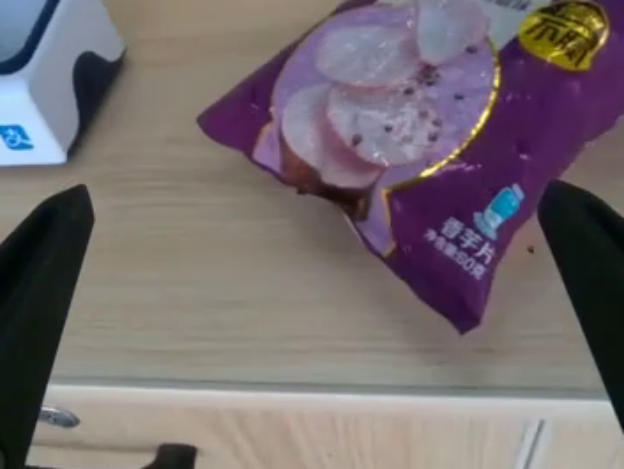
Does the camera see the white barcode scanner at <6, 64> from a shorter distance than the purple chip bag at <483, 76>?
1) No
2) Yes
1) No
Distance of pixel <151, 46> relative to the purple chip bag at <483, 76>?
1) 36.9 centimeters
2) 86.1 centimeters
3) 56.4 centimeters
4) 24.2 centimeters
4) 24.2 centimeters
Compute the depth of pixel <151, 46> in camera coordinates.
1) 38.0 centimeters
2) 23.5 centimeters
1) 38.0 centimeters
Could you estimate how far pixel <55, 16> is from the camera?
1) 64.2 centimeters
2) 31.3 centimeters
2) 31.3 centimeters
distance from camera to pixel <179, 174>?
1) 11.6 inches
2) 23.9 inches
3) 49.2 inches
1) 11.6 inches
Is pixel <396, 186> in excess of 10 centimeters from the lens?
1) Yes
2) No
1) Yes
